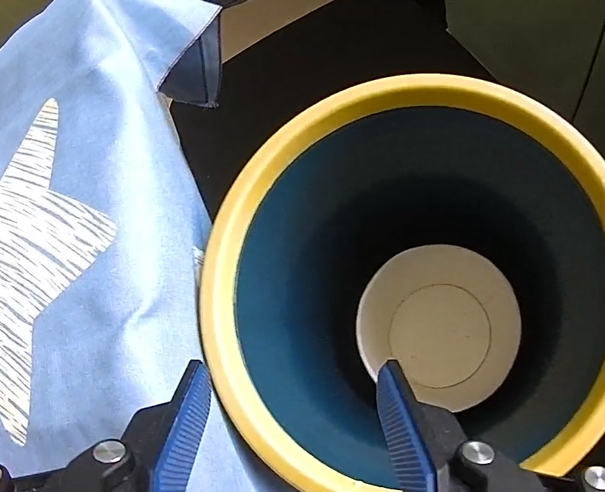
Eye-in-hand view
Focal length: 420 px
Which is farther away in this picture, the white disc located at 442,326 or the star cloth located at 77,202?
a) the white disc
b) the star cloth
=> a
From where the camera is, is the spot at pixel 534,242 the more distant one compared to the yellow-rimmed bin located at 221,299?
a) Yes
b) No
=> a
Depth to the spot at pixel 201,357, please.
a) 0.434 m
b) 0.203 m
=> b
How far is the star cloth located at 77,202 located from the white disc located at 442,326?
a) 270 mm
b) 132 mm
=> a
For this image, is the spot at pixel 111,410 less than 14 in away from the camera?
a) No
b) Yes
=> b
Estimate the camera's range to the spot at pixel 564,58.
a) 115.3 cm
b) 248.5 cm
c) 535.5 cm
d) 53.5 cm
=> d
